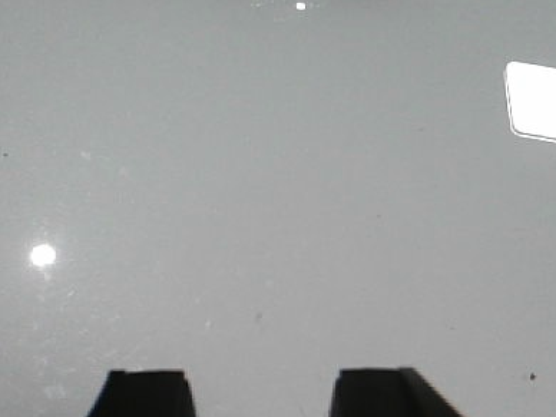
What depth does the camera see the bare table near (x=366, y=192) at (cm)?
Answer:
44.4 cm
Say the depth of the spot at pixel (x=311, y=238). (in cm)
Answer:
41.7 cm
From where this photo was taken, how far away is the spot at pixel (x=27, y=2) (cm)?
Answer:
50.4 cm
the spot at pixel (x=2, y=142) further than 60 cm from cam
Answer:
No
